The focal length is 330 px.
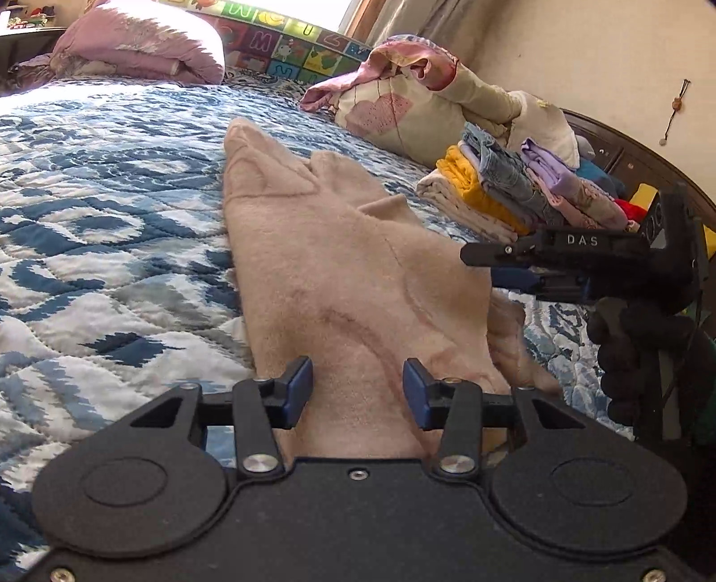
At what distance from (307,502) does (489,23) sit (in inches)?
96.10

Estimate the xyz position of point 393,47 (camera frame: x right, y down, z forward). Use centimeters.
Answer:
(9.7, -69.5, 77.9)

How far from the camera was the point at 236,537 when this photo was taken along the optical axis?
4.0 centimetres

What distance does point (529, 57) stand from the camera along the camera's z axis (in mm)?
1349

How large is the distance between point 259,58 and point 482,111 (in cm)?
115.4

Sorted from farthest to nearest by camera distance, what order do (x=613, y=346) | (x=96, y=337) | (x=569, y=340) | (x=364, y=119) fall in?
1. (x=364, y=119)
2. (x=569, y=340)
3. (x=613, y=346)
4. (x=96, y=337)

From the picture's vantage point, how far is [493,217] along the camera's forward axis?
23.07 inches

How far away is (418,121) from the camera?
2.921ft

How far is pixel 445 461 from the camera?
0.197 ft

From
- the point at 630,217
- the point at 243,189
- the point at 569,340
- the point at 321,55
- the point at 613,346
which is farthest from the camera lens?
the point at 321,55

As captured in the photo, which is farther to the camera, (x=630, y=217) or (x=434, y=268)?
(x=630, y=217)

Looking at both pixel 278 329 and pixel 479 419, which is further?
pixel 278 329

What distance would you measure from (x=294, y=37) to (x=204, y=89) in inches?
30.58

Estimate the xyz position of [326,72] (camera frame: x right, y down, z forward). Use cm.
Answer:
(-17.7, -113.4, 148.9)

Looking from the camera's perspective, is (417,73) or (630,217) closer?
(630,217)

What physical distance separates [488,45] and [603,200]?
1.767m

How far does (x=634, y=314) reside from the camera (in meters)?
0.156

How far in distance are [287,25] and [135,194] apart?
1563 millimetres

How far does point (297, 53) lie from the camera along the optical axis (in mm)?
1363

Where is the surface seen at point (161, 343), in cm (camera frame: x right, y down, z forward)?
(-9.9, 2.8, 14.4)

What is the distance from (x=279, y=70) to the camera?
1411 mm

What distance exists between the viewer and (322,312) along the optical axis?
18.0cm

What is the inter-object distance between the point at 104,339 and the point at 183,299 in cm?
5.3
